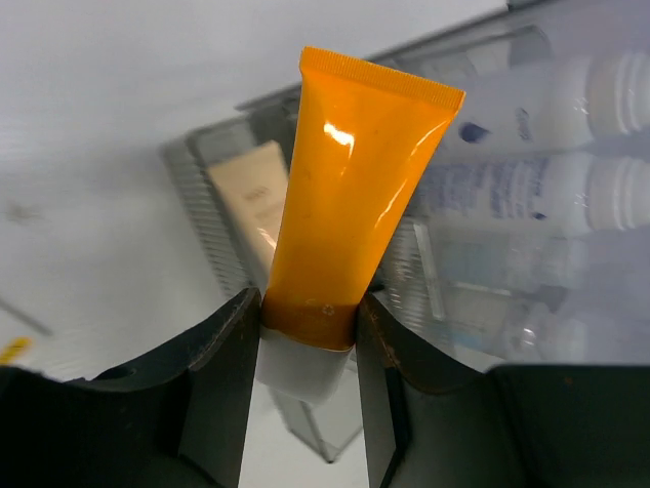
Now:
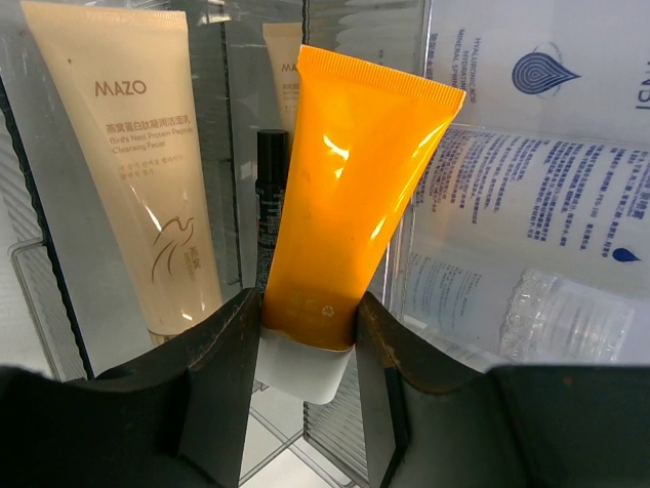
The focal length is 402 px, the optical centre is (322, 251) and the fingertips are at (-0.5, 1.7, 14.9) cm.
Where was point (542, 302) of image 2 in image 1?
[518, 252]
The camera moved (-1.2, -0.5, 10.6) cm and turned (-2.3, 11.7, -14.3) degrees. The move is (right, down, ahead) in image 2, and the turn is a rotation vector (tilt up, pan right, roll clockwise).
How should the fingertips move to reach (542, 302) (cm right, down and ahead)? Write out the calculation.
Match in image 1: (518, 252)
Lens distortion: small
Corrected for the turn = (518, 252) rotated by (2.3, -11.7, 14.3) degrees = (421, 272)
Parallax in x = 421 - 542 = -121 px
Pixels from centre = 421 - 322 = 99 px
Depth = (focal length * move right - pixels from centre * move ahead) / parallax = (402 * (-1.2) - 99 * 10.6) / (-121) = (-482.4 - 1049.4) / (-121) = -1531.8 / (-121) = 12.7 cm
Right of the camera = (x - centre x) * depth / focal length = (542 - 322) * 12.7 / 402 = 7.0 cm
Down from the camera = (y - centre y) * depth / focal length = (302 - 251) * 12.7 / 402 = 1.6 cm
Offset = (right, down, depth) - fingertips = (7.0, 1.6, 12.7) - (-0.5, 1.7, 14.9) = (7.5, -0.1, -2.2) cm
Between the fingers? no
